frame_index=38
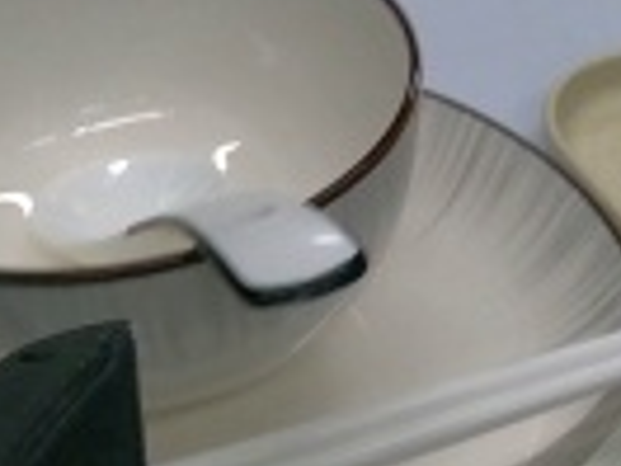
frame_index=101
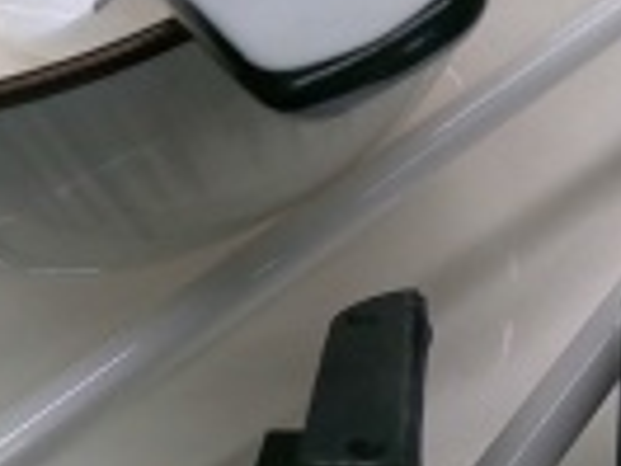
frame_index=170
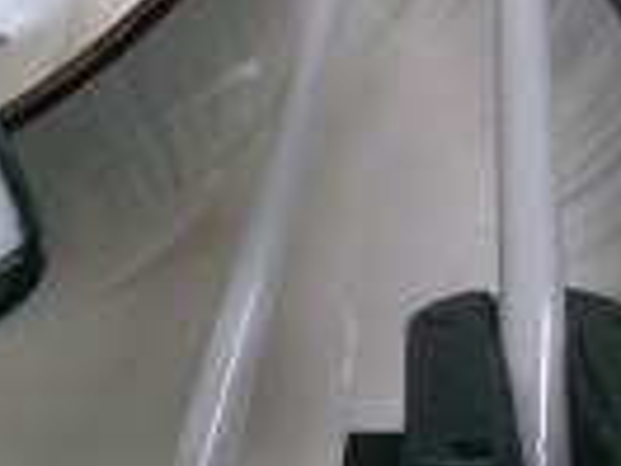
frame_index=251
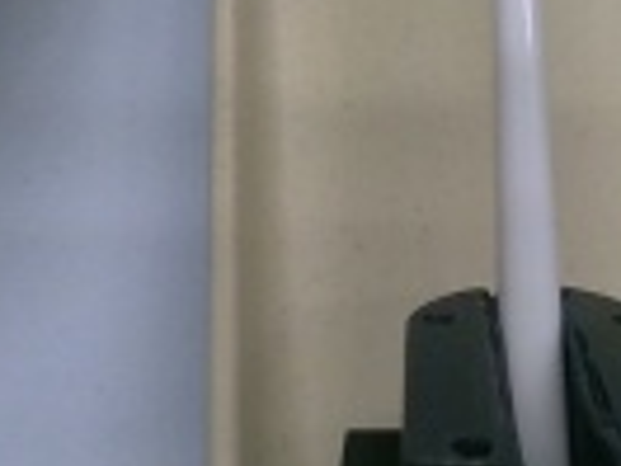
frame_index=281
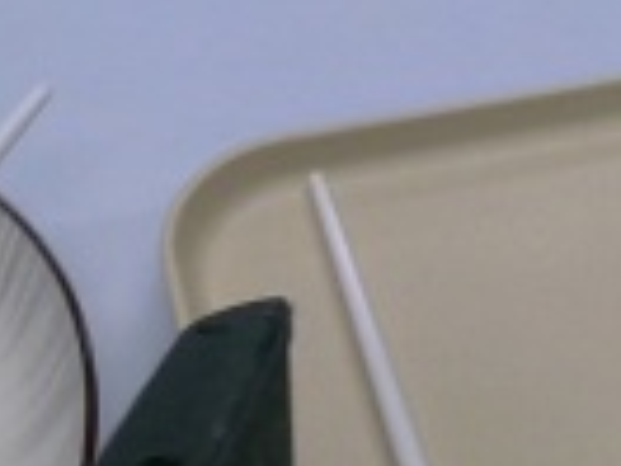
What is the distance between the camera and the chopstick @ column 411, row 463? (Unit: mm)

It's roughly 189 mm from the lens.

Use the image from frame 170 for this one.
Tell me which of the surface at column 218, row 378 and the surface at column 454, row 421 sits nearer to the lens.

It looks like the surface at column 454, row 421 is nearer.

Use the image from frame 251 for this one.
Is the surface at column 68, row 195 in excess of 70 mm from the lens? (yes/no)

Yes.

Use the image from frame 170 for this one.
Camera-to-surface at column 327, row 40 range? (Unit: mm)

Roughly 179 mm.

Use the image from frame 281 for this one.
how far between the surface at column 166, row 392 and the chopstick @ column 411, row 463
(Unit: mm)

About 113 mm, straight-line.

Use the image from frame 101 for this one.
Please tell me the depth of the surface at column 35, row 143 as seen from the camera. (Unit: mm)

Roughly 97 mm from the viewpoint.

